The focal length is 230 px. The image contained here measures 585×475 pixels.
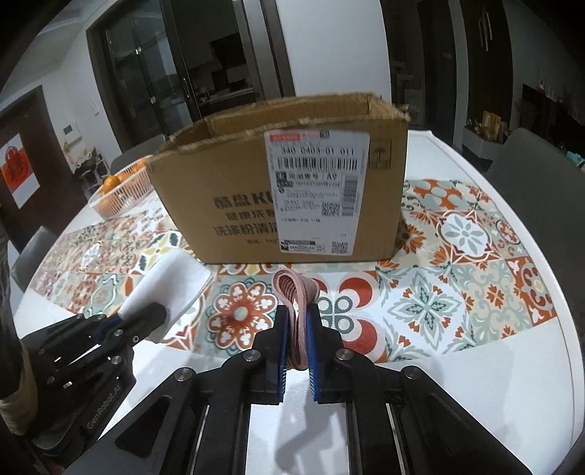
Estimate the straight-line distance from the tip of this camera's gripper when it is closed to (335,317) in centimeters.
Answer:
7.9

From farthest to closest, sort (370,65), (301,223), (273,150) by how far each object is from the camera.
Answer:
(370,65) → (301,223) → (273,150)

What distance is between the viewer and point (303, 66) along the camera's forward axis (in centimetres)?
97.6

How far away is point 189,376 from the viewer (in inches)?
2.41

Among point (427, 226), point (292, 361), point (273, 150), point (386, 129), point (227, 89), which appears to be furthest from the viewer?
point (227, 89)

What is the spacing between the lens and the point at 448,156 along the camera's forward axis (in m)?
0.387

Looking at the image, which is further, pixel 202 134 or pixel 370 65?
pixel 370 65

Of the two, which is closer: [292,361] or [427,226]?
[292,361]

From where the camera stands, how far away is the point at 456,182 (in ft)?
1.021

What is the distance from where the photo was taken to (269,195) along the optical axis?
0.181 m

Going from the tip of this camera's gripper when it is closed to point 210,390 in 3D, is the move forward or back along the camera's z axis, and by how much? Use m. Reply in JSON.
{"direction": "back", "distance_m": 0.067}

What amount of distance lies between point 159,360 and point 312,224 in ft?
0.692

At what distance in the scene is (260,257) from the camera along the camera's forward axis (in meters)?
0.245

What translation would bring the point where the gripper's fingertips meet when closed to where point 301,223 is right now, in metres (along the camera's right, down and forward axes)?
(0.004, -0.062, 0.072)

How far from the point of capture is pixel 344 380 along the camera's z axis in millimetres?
67

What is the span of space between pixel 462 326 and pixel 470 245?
0.381 ft

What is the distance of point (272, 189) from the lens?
6.94 inches

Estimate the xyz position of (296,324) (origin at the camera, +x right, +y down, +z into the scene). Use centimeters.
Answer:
(0.0, 3.8, 11.4)

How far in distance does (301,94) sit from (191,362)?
140.9 centimetres

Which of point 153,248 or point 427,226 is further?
point 153,248

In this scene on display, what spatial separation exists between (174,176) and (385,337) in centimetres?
23.3

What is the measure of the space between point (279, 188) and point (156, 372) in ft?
0.720

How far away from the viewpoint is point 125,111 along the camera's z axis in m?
1.232

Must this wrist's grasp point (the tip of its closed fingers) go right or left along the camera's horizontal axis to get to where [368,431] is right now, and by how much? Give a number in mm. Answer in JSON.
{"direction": "right", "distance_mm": 17}

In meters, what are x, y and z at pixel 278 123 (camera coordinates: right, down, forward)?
(-0.023, -0.167, 0.259)

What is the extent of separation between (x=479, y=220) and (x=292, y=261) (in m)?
0.274

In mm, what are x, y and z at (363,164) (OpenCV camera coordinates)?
(49, -64, 150)
